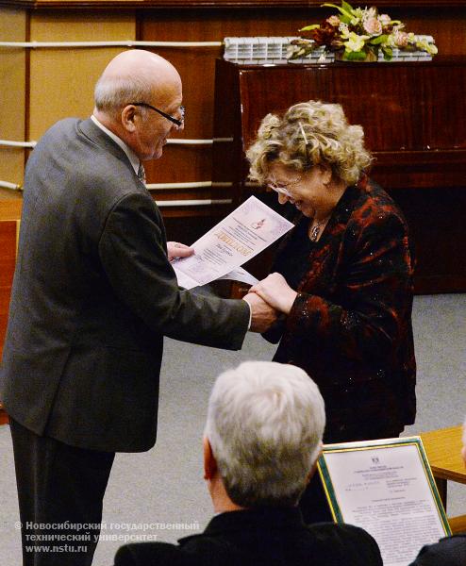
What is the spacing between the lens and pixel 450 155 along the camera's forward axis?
35.6ft

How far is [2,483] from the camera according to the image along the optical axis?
22.8 feet

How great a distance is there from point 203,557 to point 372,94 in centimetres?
796

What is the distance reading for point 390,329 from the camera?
4.62 metres

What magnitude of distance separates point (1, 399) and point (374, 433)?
3.22 feet

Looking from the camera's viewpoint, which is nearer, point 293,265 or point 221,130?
point 293,265

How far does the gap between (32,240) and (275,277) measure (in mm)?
724

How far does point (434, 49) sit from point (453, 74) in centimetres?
28

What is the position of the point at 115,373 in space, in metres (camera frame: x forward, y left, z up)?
(4.43, 0.28, -0.22)

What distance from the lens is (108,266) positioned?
4253 mm

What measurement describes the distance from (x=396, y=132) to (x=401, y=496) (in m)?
6.59

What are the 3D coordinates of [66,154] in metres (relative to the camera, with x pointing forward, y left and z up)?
(4.45, 0.40, 0.31)

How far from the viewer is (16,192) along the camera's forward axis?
34.9 feet

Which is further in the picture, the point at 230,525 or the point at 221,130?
the point at 221,130

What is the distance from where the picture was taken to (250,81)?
1018cm

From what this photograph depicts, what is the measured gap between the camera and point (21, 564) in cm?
590

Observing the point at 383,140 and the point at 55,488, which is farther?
the point at 383,140

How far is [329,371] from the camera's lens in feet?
15.7

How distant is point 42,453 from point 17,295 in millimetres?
398

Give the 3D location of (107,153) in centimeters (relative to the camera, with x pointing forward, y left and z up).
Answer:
(439, 30, 31)

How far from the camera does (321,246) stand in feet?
15.5

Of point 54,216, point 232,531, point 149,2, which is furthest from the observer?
point 149,2

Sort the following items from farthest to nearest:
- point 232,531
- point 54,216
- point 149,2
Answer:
point 149,2
point 54,216
point 232,531
